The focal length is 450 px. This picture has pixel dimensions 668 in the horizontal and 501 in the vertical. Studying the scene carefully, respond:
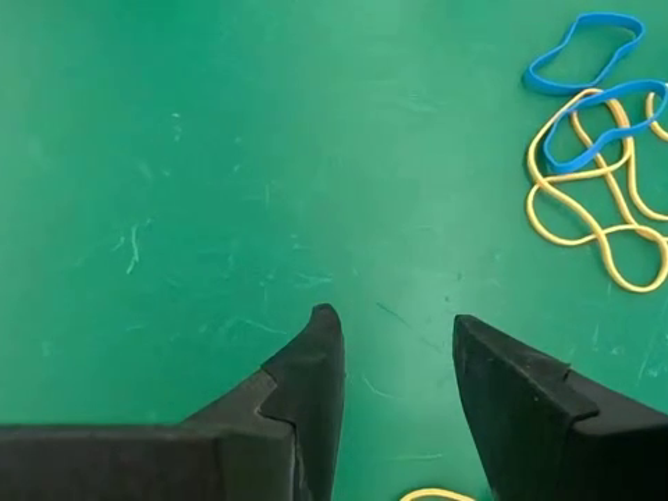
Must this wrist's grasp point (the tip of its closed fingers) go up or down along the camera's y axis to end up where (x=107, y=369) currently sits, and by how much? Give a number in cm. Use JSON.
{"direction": "down", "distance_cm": 2.6}

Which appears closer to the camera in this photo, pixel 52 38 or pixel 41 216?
pixel 41 216

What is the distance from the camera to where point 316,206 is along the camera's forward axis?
19.9 cm

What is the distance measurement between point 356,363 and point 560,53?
192mm

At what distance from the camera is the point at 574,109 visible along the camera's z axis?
0.706ft

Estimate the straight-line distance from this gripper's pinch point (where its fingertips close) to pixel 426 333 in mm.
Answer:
82

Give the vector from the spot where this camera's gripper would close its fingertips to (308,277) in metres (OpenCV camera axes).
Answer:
(-0.027, -0.008, 0.082)

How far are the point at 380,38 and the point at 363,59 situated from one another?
0.02 metres

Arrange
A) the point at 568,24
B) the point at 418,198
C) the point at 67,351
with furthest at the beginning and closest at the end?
the point at 568,24, the point at 418,198, the point at 67,351

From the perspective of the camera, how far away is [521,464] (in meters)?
0.07

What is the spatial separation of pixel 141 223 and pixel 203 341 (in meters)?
0.06

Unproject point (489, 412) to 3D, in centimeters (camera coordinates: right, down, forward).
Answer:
(2.9, 3.0, 8.2)

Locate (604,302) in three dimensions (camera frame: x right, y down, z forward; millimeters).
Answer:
(120, 23, 193)

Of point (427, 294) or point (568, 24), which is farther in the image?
point (568, 24)

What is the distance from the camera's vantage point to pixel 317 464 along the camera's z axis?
2.88 inches

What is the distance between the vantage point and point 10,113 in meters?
0.20

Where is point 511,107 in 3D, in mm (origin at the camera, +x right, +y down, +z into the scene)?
(88, -71, 220)

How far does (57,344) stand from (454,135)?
0.623 feet

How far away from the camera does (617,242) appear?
201 millimetres

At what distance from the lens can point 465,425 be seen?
17.5cm

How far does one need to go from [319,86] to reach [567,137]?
0.12m

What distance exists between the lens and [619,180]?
0.21m

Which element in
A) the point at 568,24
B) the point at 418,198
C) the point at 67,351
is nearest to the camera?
the point at 67,351

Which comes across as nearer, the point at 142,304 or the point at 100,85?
the point at 142,304

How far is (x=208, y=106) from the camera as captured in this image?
21.1 cm

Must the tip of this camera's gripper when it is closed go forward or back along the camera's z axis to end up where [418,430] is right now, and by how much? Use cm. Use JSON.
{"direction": "forward", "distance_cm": 6.6}

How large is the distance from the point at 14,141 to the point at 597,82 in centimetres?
27.7
